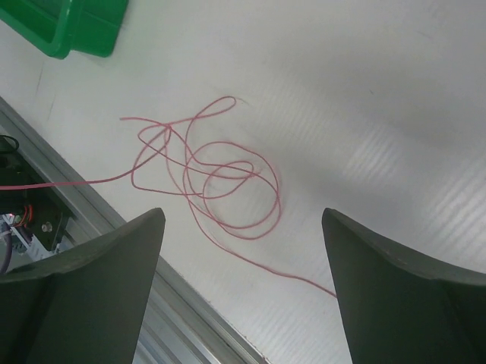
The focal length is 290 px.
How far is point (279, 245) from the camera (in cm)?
24.1
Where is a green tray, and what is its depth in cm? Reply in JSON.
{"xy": [58, 26], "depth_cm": 25.8}
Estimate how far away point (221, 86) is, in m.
0.259
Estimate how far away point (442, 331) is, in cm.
6.1
